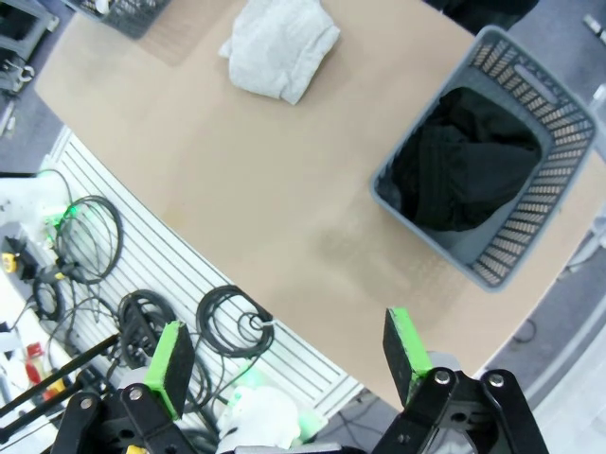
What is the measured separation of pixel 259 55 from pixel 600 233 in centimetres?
157.2

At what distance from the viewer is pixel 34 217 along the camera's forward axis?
0.70 metres

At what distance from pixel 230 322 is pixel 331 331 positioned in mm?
278

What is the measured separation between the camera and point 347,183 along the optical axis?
53.3cm

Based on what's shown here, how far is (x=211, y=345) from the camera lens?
2.441ft

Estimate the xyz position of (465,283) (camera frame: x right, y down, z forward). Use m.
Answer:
(0.263, 0.077, 0.515)

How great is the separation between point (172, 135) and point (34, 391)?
0.61 m

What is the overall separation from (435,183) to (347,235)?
0.18 m

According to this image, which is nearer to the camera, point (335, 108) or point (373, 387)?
point (335, 108)

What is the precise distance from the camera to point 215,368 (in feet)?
2.52

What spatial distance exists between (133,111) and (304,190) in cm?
37.6

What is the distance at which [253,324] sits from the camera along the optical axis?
0.72 meters

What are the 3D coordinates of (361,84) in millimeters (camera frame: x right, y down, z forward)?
(93, -243, 512)

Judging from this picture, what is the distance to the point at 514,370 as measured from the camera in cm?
136.7

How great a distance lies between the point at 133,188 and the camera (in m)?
0.60

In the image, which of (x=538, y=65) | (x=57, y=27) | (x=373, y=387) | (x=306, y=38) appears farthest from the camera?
(x=57, y=27)

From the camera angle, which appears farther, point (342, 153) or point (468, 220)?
point (342, 153)

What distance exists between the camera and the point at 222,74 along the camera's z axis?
550mm

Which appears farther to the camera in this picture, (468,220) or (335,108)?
(335,108)

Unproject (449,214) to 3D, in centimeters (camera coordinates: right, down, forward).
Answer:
(19.3, -2.9, 42.8)

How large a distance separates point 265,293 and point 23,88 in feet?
8.14

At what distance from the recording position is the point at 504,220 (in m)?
0.49

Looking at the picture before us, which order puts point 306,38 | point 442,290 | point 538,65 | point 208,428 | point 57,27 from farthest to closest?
1. point 57,27
2. point 208,428
3. point 442,290
4. point 306,38
5. point 538,65
